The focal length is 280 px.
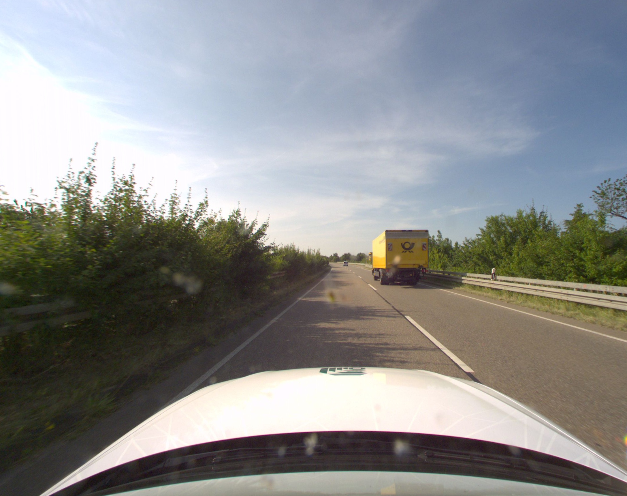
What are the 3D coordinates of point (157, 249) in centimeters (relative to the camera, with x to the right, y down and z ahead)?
(-268, 4, 513)

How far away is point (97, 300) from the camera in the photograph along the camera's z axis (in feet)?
14.2

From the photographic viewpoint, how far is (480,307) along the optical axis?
8818 millimetres

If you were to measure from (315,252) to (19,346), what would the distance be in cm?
3763

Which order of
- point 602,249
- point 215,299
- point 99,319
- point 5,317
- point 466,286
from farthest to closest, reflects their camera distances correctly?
point 466,286
point 602,249
point 215,299
point 99,319
point 5,317

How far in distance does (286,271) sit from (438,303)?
9.83 meters

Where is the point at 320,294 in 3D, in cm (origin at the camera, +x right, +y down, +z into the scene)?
(38, 227, 1368)

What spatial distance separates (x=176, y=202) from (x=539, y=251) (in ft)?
51.9

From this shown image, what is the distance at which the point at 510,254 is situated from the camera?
16.4 metres

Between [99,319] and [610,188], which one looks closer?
[99,319]

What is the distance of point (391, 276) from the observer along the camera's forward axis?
50.0 feet

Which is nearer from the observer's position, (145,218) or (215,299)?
(145,218)

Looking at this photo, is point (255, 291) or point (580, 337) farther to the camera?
point (255, 291)

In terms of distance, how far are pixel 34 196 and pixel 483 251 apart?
22.2m

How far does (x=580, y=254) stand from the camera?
10803mm

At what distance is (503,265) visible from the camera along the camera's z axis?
16790 millimetres

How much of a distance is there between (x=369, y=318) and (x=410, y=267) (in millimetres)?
8454

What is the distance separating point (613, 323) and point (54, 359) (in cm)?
1043

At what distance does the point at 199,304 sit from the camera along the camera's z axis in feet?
22.9

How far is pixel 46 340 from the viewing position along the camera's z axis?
373 cm

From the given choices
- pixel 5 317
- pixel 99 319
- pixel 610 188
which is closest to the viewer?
pixel 5 317

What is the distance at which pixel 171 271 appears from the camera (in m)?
4.46

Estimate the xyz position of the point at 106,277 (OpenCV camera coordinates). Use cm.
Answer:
(-313, 45, 457)
